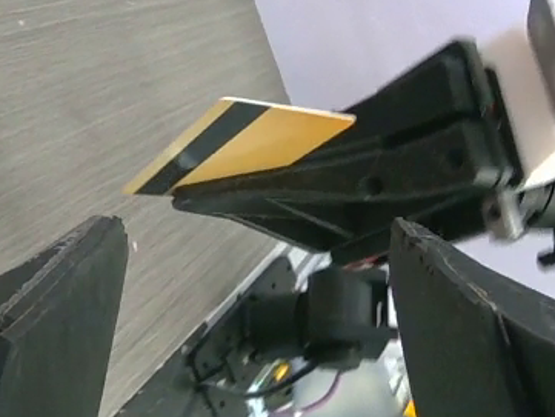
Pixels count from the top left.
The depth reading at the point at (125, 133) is 507 mm.
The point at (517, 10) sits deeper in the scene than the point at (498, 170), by 443 mm.
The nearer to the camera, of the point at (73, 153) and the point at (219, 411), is the point at (73, 153).
